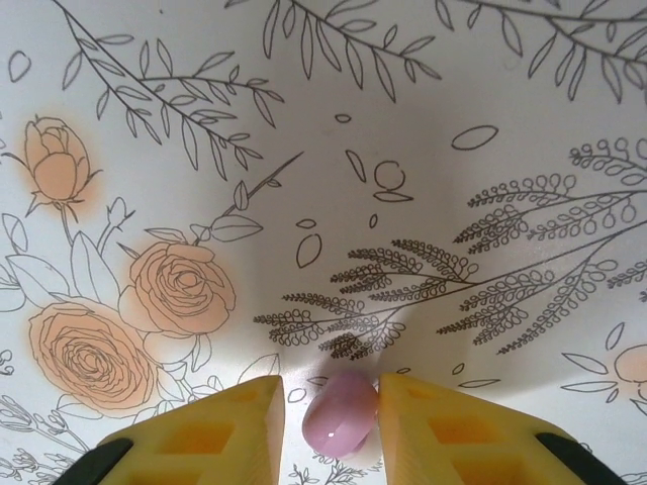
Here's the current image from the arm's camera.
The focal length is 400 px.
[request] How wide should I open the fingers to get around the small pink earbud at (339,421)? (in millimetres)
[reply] 15 millimetres
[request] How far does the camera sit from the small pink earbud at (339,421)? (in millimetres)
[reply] 88 millimetres
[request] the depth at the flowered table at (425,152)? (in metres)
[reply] 0.073 metres
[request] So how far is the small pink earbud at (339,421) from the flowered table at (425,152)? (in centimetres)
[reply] 6.1 centimetres
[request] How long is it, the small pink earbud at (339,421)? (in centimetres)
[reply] 2.1 centimetres
